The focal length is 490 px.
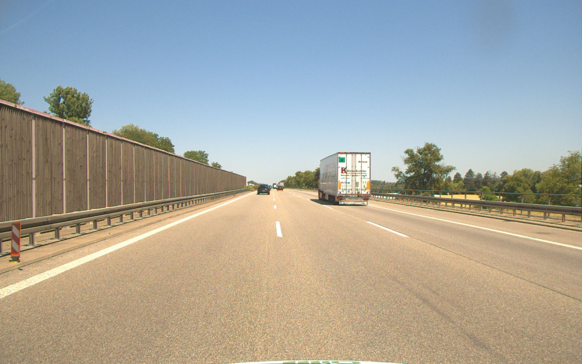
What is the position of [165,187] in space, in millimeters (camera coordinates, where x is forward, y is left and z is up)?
(30098, 8023, -491)

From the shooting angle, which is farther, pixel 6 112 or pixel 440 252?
pixel 6 112

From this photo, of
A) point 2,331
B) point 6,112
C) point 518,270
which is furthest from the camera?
point 6,112

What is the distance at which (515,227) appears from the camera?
1834 centimetres

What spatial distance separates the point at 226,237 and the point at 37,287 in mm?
6920

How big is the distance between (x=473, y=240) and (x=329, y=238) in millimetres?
4060

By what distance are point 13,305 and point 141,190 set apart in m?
18.9

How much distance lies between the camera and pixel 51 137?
14.6 metres

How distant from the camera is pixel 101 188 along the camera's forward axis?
18881 mm

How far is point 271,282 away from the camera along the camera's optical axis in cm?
767

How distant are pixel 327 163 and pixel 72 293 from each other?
3925 cm

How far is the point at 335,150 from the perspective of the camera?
122 ft

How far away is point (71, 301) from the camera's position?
632 centimetres

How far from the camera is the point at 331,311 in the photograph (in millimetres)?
5838

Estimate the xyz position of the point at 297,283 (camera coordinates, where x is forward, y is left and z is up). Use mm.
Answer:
(7457, -20, -1521)

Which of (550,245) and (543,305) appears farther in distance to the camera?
(550,245)

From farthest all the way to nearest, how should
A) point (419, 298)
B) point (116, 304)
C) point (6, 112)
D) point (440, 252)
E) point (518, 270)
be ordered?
point (6, 112), point (440, 252), point (518, 270), point (419, 298), point (116, 304)

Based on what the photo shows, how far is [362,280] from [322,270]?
1.01 meters

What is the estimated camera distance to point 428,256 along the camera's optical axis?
10396 mm

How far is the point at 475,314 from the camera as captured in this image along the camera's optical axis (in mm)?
5770

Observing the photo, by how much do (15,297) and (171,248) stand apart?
17.1ft

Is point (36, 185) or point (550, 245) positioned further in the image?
point (36, 185)

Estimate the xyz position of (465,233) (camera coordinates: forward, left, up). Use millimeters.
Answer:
(15800, -5477, -1662)
